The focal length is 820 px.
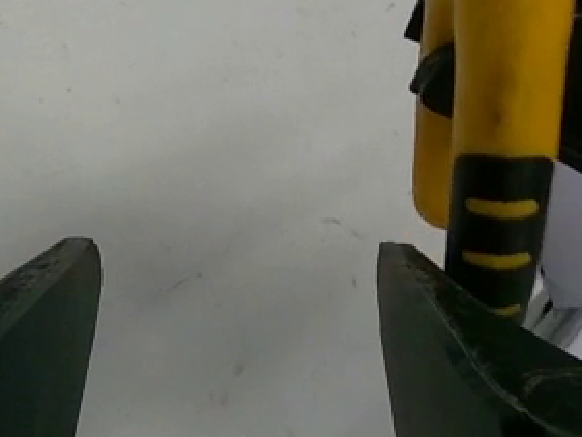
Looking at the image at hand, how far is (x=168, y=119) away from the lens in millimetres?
350

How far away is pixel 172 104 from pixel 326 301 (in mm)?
136

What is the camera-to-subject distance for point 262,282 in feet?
1.272

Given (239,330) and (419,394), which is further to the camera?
(239,330)

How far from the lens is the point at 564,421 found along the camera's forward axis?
2.78 inches

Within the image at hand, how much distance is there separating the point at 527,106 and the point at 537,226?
0.020 meters

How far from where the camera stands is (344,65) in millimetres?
457

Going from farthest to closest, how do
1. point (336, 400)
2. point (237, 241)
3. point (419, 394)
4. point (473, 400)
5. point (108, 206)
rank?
1. point (336, 400)
2. point (237, 241)
3. point (108, 206)
4. point (419, 394)
5. point (473, 400)

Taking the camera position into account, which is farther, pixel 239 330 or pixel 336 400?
pixel 336 400

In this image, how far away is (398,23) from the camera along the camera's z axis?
0.508 meters

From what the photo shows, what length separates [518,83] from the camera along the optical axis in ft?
0.344

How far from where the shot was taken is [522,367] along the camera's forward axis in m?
0.089

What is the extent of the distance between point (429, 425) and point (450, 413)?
0.044ft

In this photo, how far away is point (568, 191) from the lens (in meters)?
0.659

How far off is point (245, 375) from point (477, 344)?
0.938 ft

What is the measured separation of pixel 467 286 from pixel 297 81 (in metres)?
0.312

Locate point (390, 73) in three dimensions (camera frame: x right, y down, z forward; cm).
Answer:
(6.1, -8.9, 49.5)

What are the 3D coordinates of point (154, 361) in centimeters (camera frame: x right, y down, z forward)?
(-5.6, 5.8, 33.3)

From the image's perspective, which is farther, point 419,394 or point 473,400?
point 419,394

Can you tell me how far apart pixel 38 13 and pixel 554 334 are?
506 mm

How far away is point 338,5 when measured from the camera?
0.459m

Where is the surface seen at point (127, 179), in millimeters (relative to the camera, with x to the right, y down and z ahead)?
(-67, -16, 330)

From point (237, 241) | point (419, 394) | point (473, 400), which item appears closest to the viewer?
point (473, 400)
